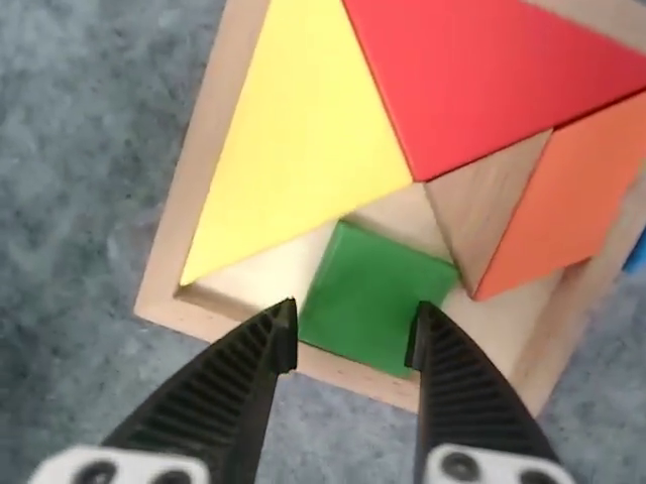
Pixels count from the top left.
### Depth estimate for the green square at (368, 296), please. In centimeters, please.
About 12.4 centimeters

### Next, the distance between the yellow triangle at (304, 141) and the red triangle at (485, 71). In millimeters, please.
About 47 millimeters

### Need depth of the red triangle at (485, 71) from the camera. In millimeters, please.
About 110 millimeters

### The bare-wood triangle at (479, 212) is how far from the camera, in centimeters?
About 11.9 centimeters

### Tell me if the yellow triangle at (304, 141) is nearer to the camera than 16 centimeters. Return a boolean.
True

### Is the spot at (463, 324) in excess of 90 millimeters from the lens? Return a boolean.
True

